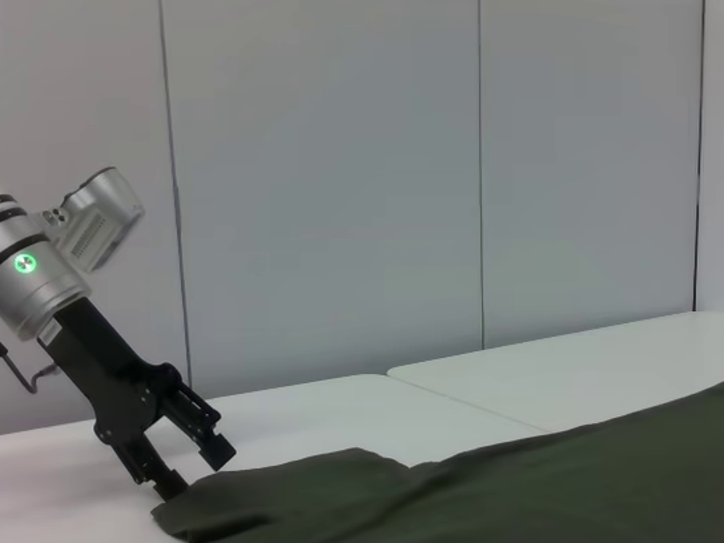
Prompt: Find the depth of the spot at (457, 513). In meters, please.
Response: 0.519 m

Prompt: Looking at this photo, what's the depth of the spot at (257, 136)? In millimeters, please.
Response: 910 mm

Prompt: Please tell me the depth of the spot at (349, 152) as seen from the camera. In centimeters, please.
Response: 95.8 cm

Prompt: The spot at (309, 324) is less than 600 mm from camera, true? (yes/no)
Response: no

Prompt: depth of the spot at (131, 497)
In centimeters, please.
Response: 59.7 cm

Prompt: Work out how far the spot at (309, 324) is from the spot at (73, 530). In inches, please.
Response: 17.5 in

